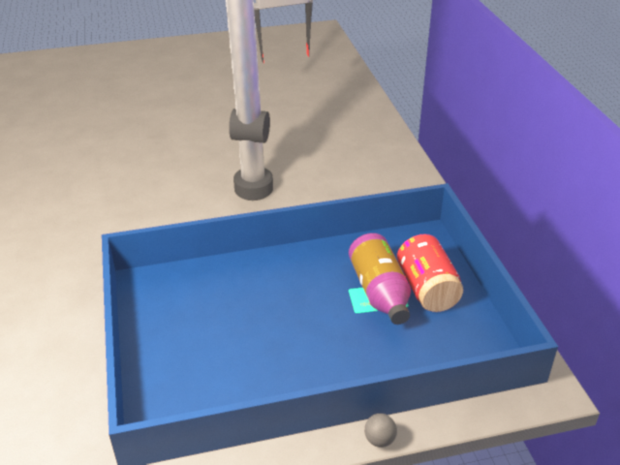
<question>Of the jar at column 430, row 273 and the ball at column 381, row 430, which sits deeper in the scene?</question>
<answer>It's the jar.</answer>
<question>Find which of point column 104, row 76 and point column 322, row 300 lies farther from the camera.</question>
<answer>I'd go with point column 104, row 76.</answer>
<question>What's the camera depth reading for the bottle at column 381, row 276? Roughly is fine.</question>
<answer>Roughly 4 ft.</answer>
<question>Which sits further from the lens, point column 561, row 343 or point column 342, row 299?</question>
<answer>Probably point column 561, row 343.</answer>
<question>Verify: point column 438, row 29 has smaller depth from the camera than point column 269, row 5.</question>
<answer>no</answer>
